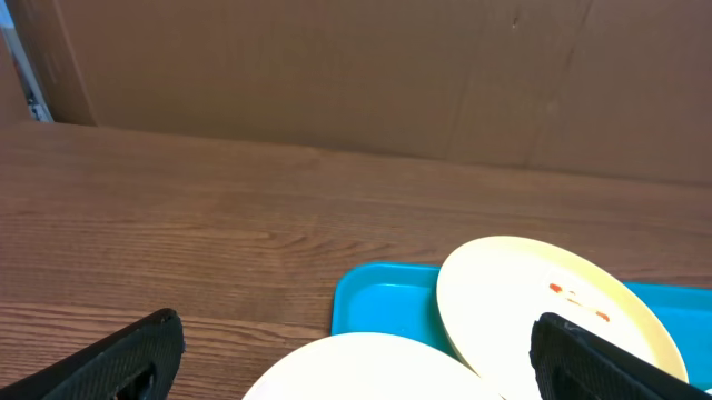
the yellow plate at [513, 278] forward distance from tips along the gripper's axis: 207 mm
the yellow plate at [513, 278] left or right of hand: Right
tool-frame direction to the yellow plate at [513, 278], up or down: Down
